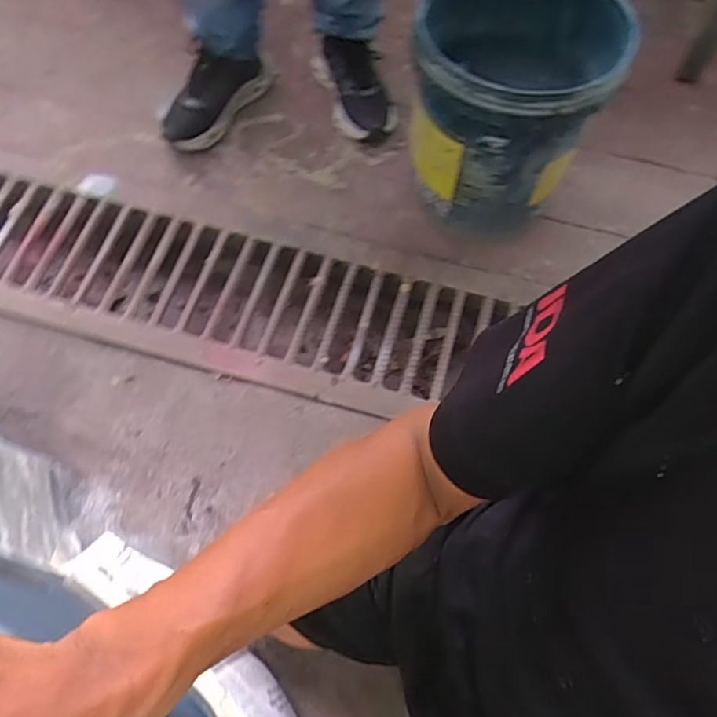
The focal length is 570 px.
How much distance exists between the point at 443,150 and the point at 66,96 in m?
0.866

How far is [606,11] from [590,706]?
974 mm

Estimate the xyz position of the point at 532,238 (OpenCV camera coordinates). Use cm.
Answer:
(31.3, -21.3, 104.3)

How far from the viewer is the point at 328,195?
1121 millimetres

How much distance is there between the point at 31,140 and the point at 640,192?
1.205 meters

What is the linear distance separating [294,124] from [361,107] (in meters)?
0.138

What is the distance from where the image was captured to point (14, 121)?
119.3 cm

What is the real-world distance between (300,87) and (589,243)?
2.155 feet

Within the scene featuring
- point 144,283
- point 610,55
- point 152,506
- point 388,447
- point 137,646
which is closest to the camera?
point 137,646

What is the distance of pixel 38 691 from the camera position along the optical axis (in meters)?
0.222

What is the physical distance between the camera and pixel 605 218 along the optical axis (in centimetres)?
109.5

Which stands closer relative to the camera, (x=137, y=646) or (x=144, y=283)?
(x=137, y=646)

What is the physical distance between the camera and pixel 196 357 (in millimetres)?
917

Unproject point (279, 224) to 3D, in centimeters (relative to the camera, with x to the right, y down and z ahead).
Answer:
(-14.7, -24.9, 109.3)

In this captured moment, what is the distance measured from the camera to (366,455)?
0.350 m

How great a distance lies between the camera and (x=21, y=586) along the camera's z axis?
0.451m

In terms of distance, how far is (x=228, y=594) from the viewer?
28.4 centimetres

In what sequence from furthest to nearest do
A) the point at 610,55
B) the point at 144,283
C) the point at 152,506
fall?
the point at 144,283 > the point at 610,55 > the point at 152,506

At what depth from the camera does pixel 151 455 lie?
2.863ft

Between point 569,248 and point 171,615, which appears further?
point 569,248

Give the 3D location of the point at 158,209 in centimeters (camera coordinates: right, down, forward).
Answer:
(-38.8, -28.6, 113.2)

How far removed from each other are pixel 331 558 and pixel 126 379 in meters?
0.724

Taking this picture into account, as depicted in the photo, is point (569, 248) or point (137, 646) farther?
point (569, 248)
